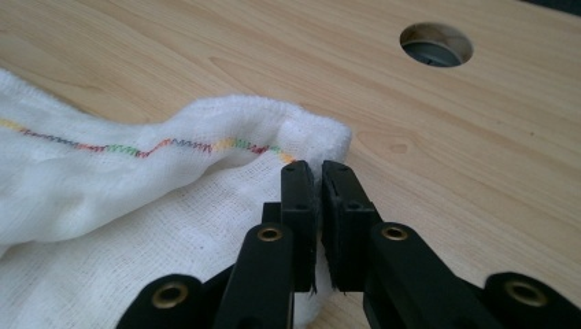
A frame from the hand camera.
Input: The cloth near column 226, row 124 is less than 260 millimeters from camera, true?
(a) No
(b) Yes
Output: b
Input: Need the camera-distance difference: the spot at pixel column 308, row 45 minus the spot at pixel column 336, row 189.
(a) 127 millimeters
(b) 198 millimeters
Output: a
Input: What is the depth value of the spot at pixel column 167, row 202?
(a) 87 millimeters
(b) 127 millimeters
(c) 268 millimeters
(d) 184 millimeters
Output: b
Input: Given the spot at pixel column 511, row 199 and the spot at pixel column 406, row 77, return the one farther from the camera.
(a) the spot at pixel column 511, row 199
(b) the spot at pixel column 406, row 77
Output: b
